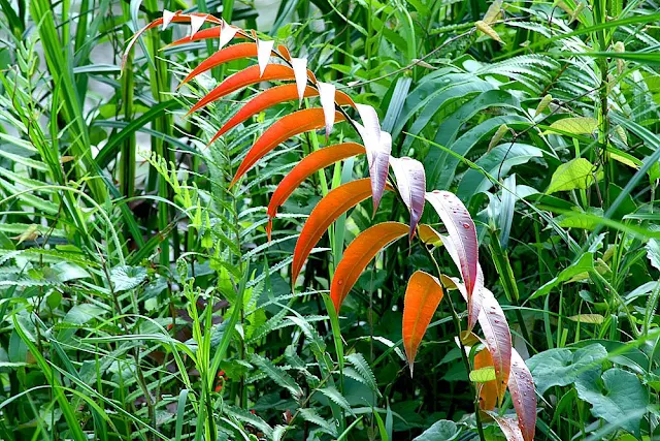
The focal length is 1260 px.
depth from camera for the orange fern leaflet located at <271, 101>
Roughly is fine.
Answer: 4 feet
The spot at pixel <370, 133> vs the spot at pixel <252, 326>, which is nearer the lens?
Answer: the spot at pixel <370, 133>
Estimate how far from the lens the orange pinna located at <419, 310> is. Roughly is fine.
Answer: 4 feet
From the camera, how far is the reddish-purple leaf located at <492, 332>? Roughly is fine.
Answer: 4 feet
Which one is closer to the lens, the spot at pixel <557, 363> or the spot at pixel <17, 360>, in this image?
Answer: the spot at pixel <557, 363>
